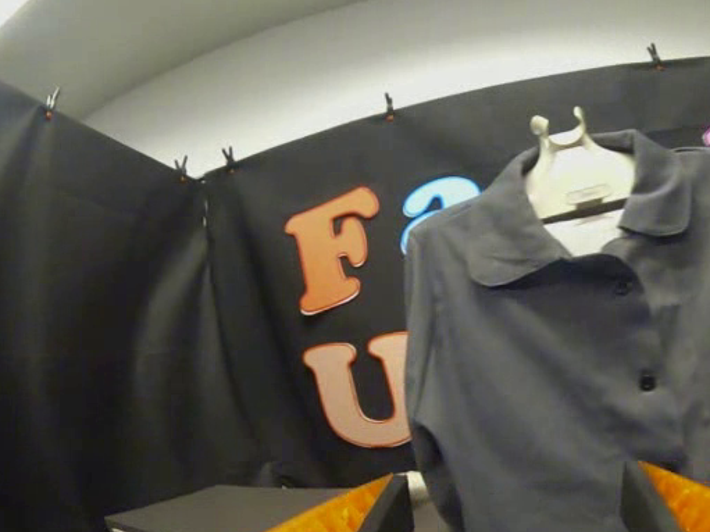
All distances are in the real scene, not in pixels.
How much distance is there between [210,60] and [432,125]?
1366 millimetres

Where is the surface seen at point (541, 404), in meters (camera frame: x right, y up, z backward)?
(0.150, -0.136, -0.337)

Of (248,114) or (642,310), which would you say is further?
(248,114)

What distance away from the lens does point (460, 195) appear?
112.7 centimetres

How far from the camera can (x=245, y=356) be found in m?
1.30

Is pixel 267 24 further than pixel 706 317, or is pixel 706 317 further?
pixel 267 24

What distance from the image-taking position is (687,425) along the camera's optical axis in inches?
10.45

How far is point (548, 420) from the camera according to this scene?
32.9 cm

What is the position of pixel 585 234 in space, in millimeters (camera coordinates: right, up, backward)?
(210, 36, -373)

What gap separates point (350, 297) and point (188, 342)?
51.0cm

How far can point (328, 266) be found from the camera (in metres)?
1.25

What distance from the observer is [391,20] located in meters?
1.49

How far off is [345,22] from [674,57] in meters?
1.25

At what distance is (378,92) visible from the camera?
4.519ft

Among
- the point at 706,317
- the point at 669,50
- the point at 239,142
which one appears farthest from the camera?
the point at 239,142

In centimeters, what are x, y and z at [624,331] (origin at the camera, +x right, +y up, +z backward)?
(22.2, -6.4, -32.2)

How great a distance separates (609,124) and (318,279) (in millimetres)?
917

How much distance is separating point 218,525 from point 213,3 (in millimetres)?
2101

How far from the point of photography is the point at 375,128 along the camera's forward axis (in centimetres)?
129.6

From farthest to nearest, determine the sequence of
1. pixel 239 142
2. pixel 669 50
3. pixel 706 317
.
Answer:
pixel 239 142
pixel 669 50
pixel 706 317

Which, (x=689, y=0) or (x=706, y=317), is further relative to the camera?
(x=689, y=0)

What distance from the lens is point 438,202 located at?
1.15 meters

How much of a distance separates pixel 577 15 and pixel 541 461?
1.62m
